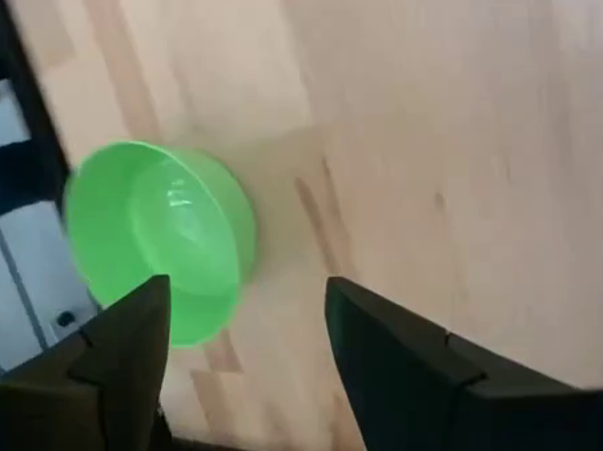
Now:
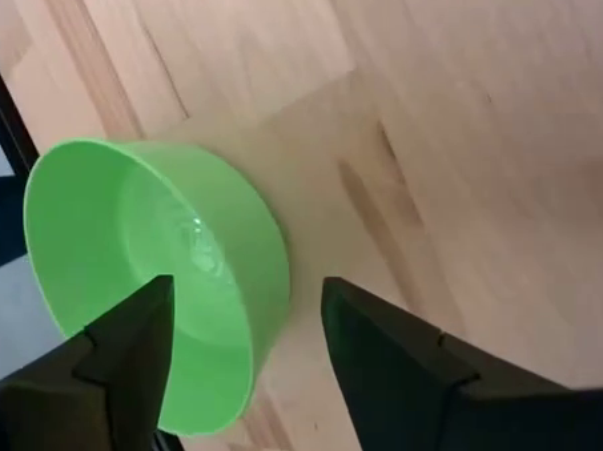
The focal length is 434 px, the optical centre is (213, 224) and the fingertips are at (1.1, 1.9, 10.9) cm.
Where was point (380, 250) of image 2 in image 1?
[317, 240]
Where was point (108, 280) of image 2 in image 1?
[120, 248]
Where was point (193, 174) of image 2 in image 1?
[208, 172]
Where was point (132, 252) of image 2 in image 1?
[138, 228]
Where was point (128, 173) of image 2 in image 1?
[154, 165]
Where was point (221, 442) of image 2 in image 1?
[185, 369]
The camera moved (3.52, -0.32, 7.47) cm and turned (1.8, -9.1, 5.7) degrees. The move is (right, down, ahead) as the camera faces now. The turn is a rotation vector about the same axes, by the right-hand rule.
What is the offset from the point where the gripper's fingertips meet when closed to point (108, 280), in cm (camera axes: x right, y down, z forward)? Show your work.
In image 1: (120, 248)
Lens distortion: small
With the camera's turn undone = (120, 248) rotated by (-1.8, 9.1, -5.7) degrees = (193, 267)
Shift in x = 193 - 108 = 85 px
Pixels from centre = 193 - 213 = -20 px
Depth = (focal length × move right - pixels from centre × move ahead) / shift = (434 × 3.52 - (-20) × 7.47) / 85 = (1527.68 - (-149.4)) / 85 = 1677.08 / 85 = 19.7 cm
Right of the camera = (x - centre x) × depth / focal length = (108 - 213) × 19.7 / 434 = -4.8 cm
Down from the camera = (y - centre y) × depth / focal length = (280 - 224) × 19.7 / 434 = 2.5 cm
Offset = (right, down, depth) - fingertips = (-4.8, 2.5, 19.7) - (1.1, 1.9, 10.9) = (-5.9, 0.6, 8.8) cm
Is that point where the fingertips would close? no
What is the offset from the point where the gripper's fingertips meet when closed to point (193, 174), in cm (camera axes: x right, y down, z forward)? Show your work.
In image 1: (208, 172)
Lens distortion: small
With the camera's turn undone = (208, 172) rotated by (-1.8, 9.1, -5.7) degrees = (273, 183)
Shift in x = 273 - 193 = 80 px
Pixels from centre = 273 - 213 = 60 px
Depth = (focal length × move right - pixels from centre × move ahead) / shift = (434 × 3.52 - 60 × 7.47) / 80 = (1527.68 - 448.2) / 80 = 1079.48 / 80 = 13.5 cm
Right of the camera = (x - centre x) × depth / focal length = (193 - 213) × 13.5 / 434 = -0.6 cm
Down from the camera = (y - centre y) × depth / focal length = (174 - 224) × 13.5 / 434 = -1.6 cm
Offset = (right, down, depth) - fingertips = (-0.6, -1.6, 13.5) - (1.1, 1.9, 10.9) = (-1.7, -3.5, 2.6) cm
Is that point where the fingertips would close? no
